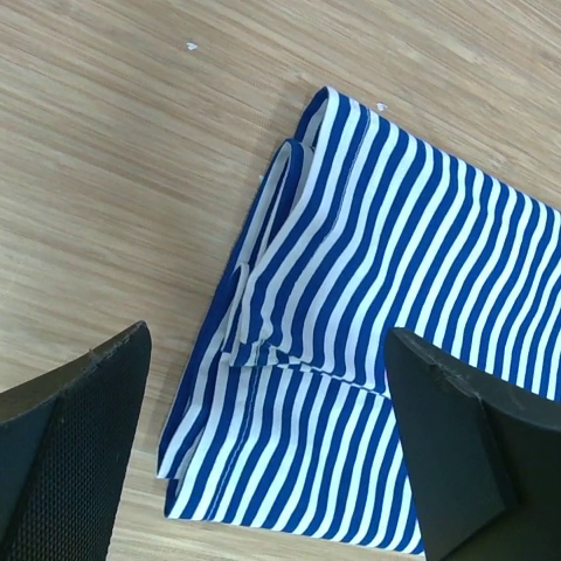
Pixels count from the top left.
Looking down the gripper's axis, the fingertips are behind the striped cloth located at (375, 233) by 57 millimetres.
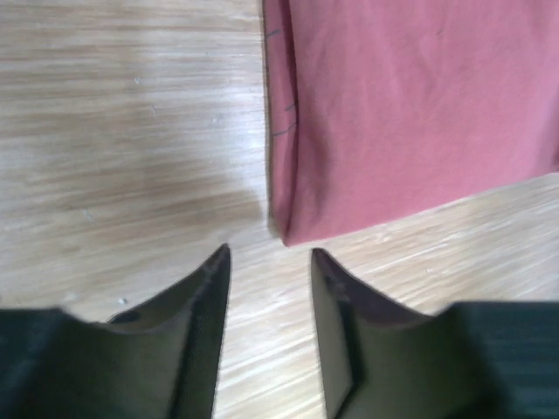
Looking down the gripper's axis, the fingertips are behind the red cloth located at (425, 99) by 84 millimetres.
